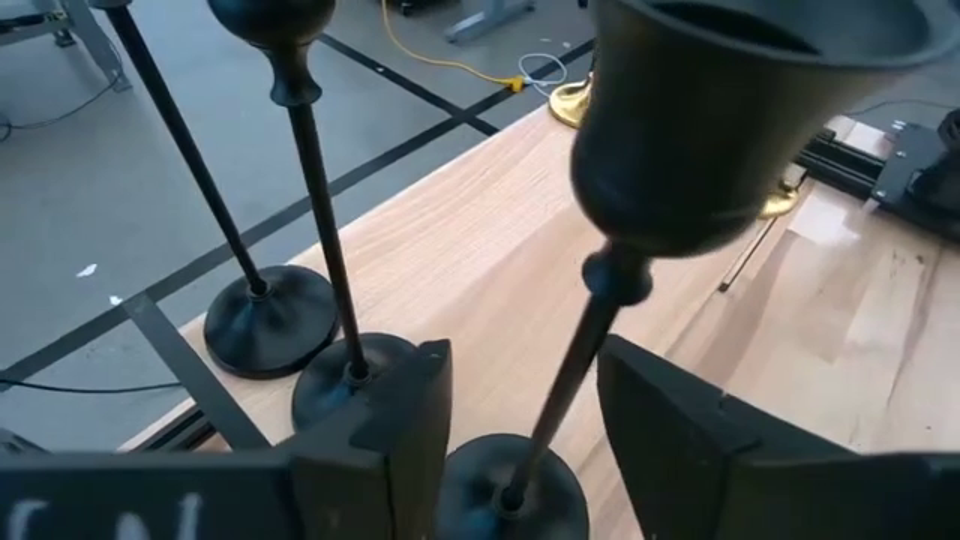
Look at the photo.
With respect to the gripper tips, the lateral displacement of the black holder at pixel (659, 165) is 1.2 cm to the right.
